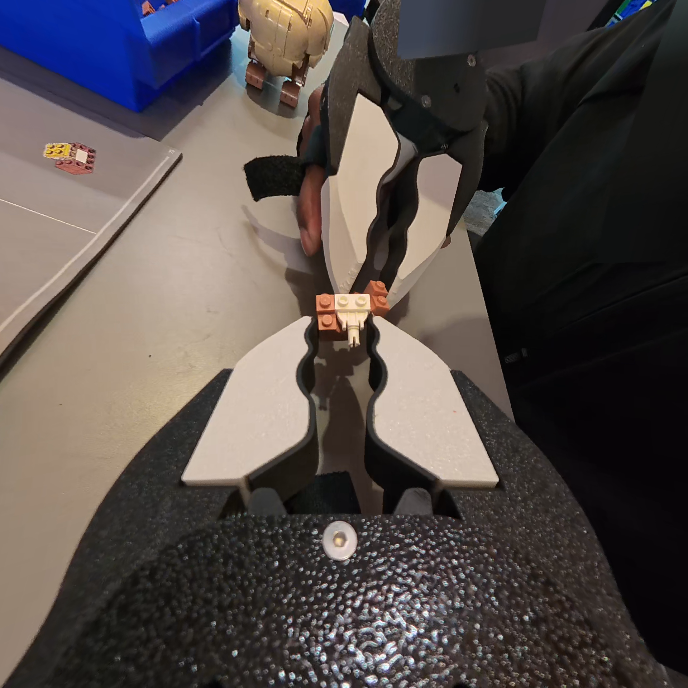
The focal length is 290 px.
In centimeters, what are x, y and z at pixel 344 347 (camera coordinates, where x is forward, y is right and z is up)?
(19.1, 0.1, -0.2)

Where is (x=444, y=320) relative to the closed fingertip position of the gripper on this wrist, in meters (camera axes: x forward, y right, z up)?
(0.098, 0.084, 0.009)

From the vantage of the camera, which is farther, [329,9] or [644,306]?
[329,9]

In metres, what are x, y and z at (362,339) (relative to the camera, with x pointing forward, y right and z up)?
(0.199, 0.013, 0.003)

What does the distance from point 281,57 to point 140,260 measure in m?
0.223

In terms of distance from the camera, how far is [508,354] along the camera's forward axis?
0.252m

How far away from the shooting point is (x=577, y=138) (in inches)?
9.50

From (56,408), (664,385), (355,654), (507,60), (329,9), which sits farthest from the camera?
(507,60)

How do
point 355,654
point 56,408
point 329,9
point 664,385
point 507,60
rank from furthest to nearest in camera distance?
point 507,60, point 329,9, point 664,385, point 56,408, point 355,654

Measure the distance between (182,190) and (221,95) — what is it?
0.427 ft

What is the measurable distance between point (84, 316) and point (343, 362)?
0.136 metres

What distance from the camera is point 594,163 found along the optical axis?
22.0 centimetres

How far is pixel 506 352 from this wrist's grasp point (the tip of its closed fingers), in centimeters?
18.3

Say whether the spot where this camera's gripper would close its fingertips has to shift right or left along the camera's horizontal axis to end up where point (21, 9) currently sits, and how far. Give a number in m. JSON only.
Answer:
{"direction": "left", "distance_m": 0.185}

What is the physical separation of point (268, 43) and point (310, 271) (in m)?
0.201

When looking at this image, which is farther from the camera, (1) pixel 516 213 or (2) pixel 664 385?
(1) pixel 516 213

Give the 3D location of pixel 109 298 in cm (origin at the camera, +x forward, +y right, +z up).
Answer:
(14.7, -12.0, 2.3)

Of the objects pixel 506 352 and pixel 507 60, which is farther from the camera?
pixel 507 60

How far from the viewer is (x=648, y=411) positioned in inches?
6.46

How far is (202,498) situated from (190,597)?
0.060ft

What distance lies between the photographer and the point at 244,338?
16.7 centimetres

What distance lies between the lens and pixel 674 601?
0.151 meters

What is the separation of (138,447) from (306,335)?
91 millimetres

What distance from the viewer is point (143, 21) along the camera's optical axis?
17.4cm

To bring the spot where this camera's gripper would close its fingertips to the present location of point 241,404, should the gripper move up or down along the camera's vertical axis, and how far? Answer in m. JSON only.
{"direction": "down", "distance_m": 0.028}

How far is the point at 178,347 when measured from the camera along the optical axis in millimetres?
150

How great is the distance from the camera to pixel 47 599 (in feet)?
0.323
